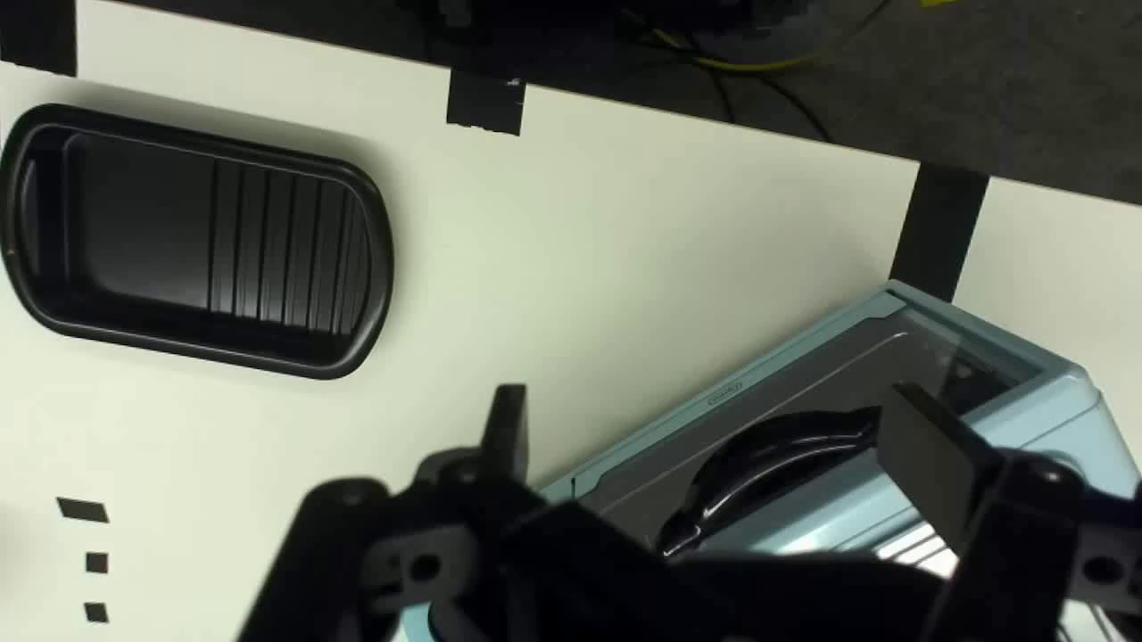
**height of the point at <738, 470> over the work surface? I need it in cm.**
18.3 cm.

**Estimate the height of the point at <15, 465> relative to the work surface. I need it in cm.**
0.0 cm.

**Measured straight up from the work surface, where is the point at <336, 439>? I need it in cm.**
0.0 cm.

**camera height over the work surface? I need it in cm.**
46.2 cm.

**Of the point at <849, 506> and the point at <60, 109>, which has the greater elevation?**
The point at <849, 506>.

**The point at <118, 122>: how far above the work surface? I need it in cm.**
2.2 cm.

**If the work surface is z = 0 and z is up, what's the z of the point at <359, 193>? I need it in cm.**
2.0 cm.

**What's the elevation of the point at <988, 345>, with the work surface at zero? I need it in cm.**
15.1 cm.

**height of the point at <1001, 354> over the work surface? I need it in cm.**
16.3 cm.

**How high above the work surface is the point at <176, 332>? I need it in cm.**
2.1 cm.

